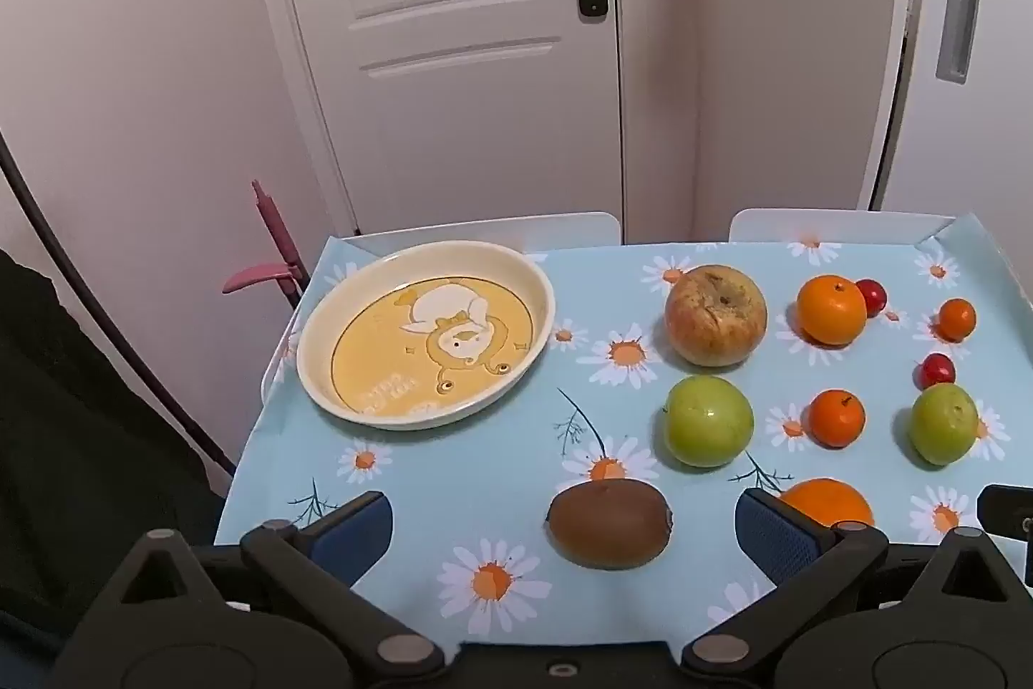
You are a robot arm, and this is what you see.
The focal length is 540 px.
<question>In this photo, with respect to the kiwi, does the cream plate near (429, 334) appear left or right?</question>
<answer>left</answer>
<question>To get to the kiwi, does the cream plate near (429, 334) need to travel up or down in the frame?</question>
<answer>down</answer>
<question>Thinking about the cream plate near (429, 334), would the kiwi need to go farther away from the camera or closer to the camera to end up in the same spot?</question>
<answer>farther</answer>
